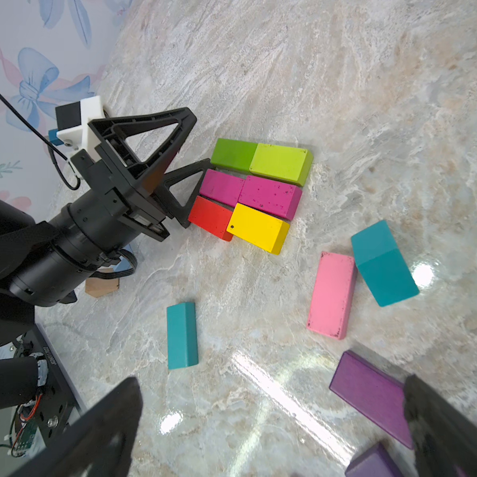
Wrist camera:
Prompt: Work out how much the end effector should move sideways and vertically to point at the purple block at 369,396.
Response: Right by 6.3 cm, down by 8.5 cm.

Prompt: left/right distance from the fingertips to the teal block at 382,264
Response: Right by 7.3 cm.

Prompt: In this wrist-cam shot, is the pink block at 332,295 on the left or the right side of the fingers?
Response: Right.

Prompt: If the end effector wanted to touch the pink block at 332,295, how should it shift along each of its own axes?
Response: Right by 4.3 cm, down by 4.3 cm, forward by 10.6 cm.

